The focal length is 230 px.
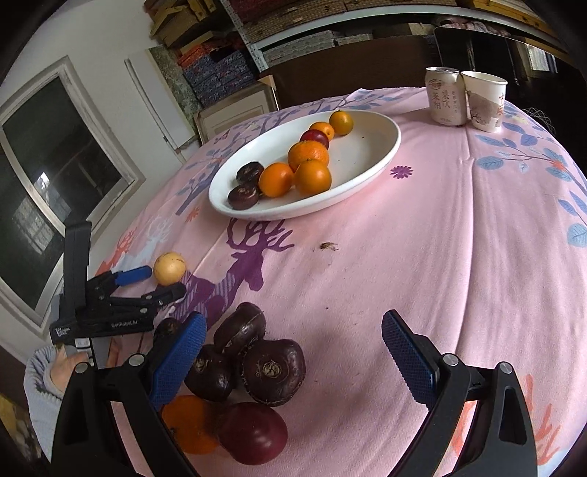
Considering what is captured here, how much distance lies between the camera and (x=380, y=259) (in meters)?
0.163

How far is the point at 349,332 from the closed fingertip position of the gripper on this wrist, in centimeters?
4.0

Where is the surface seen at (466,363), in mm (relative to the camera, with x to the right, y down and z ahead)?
(99, 66, 91)

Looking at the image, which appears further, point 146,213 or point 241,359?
point 146,213

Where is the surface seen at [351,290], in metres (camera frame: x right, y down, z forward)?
(0.040, 0.028, 0.158)

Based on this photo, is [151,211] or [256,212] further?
[151,211]

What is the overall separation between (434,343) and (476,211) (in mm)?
123

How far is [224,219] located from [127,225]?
120.0cm

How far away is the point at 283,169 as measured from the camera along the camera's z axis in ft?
0.769

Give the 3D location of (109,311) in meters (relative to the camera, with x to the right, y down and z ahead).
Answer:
(-0.167, 0.055, 0.147)

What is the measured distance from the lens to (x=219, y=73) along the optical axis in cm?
108.1

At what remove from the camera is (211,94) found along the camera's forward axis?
1226 millimetres

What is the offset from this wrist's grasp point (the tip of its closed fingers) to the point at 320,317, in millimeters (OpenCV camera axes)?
(17, 10, 24)

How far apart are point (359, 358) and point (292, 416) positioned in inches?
2.22

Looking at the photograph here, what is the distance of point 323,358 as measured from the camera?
0.133 m

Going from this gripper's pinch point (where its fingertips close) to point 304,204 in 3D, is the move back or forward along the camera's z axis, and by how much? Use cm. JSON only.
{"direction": "forward", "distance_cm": 5.3}

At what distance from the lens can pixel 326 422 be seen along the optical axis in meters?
0.104

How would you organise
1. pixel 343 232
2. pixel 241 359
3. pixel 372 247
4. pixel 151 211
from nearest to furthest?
1. pixel 241 359
2. pixel 372 247
3. pixel 343 232
4. pixel 151 211

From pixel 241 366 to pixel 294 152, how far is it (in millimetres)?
211

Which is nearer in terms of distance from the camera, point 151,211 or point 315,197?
point 315,197

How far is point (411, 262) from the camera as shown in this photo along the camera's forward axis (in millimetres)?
151

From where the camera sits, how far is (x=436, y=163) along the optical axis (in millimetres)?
203

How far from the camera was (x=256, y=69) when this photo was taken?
1.007m

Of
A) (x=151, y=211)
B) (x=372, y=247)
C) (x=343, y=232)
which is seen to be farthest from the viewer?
(x=151, y=211)

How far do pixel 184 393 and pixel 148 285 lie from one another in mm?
178

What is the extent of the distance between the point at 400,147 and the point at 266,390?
29.6 centimetres

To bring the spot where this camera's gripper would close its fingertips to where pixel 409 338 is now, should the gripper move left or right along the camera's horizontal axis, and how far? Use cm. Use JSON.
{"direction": "right", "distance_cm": 4.6}
